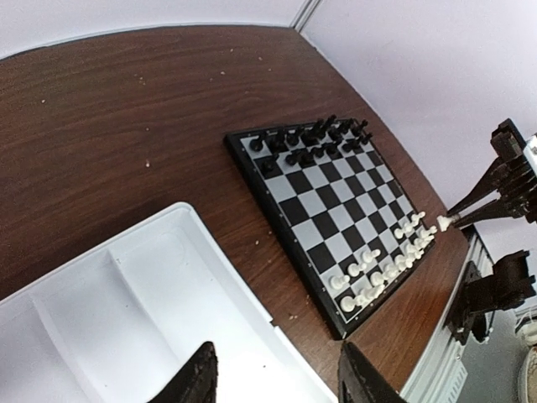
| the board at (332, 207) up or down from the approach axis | down |
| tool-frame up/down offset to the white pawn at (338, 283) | down by 11.3cm |
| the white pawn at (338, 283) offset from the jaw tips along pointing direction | 18.0cm |
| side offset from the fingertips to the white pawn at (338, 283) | right by 6.7cm |
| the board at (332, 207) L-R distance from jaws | right by 7.0cm |
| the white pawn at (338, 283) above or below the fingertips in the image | above |
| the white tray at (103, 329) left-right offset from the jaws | left by 15.1cm |
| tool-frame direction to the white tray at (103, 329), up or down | down |
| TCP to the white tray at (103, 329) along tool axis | 7.4cm |
